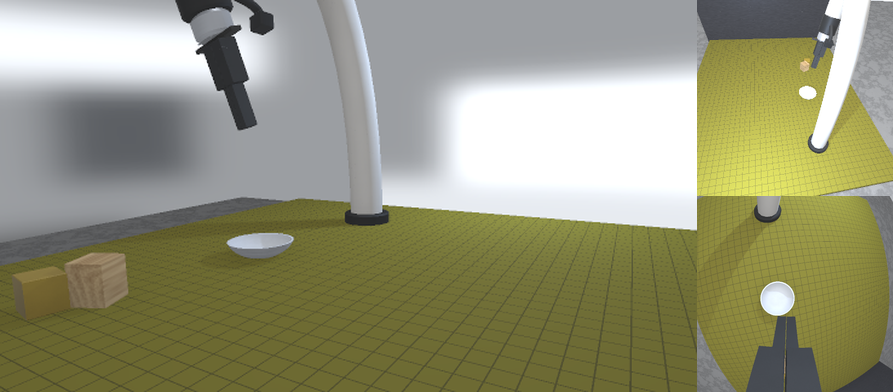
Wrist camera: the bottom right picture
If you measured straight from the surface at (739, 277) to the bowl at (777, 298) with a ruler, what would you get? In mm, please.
Roughly 133mm.
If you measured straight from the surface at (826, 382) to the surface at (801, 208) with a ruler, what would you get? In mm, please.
Roughly 800mm.
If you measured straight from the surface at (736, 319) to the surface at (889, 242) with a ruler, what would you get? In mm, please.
Roughly 2951mm.
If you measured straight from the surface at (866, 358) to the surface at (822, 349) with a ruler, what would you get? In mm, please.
Roughly 399mm.
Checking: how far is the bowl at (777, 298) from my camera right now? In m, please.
Roughly 0.329m.
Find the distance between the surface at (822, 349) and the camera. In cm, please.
Roughly 40.0cm.
